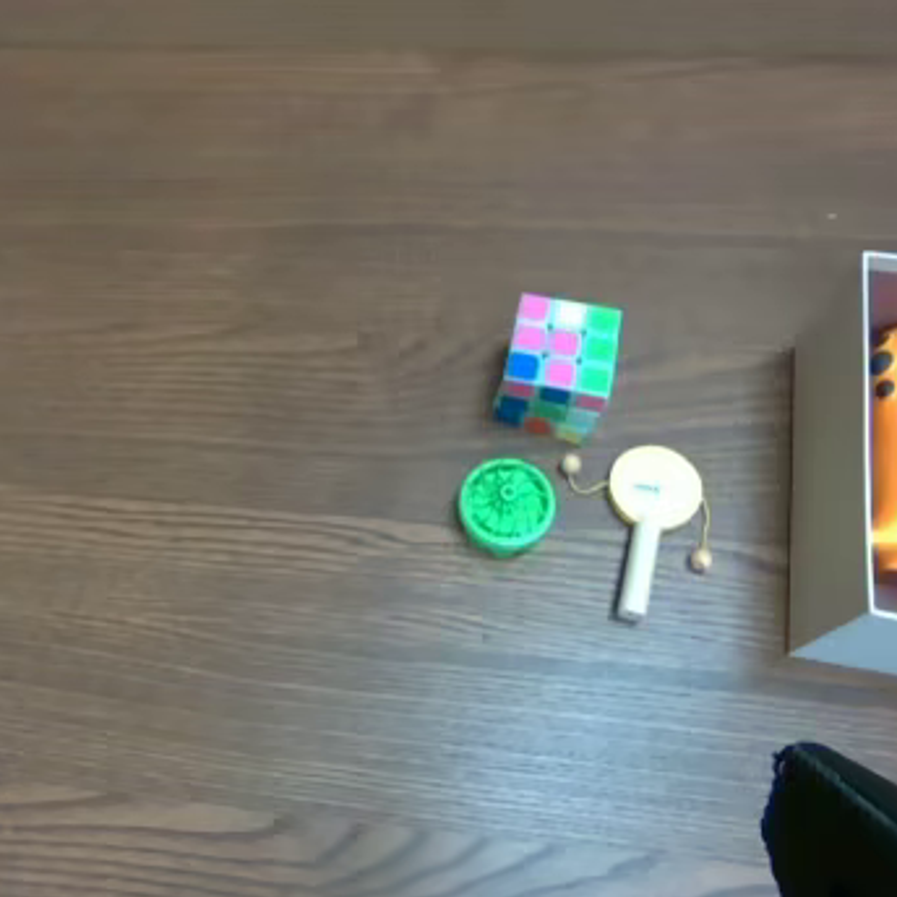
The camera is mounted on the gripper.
> If this photo were flipped top to bottom, which half would the white handle at (x=645, y=538) appear in, right or left?
[1] right
[2] left
[1]
> If the picture were flipped upside down, would the round green ridged disc at (x=504, y=507) be below the multicoloured puzzle cube at (x=561, y=350)?
[1] no
[2] yes
[1]
> Compared with the multicoloured puzzle cube at (x=561, y=350), does the round green ridged disc at (x=504, y=507) have more room between it and the photo's bottom edge?
[1] no
[2] yes
[1]
> To put the white handle at (x=645, y=538) dead centre, is aiming the camera a bit more to the left the correct fix?
[1] no
[2] yes
[1]
